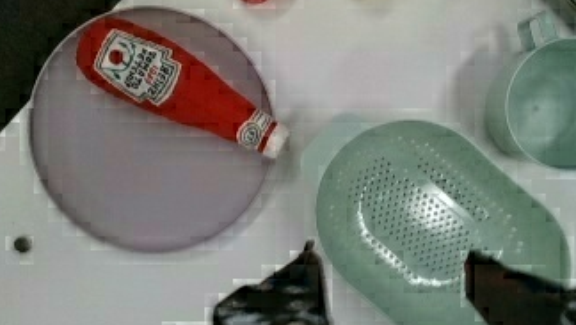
Looking through the camera, pixel (448, 293) is about 55.0 cm away.
Looking through the camera, the strainer at (440, 224) is about 55.7 cm away.
Looking through the camera, pixel (523, 238) is about 54.7 cm away.
Looking through the camera, pixel (272, 261) is about 58.0 cm away.
Looking through the camera, pixel (454, 301) is about 54.7 cm away.
Looking through the camera, pixel (141, 269) is about 57.7 cm away.
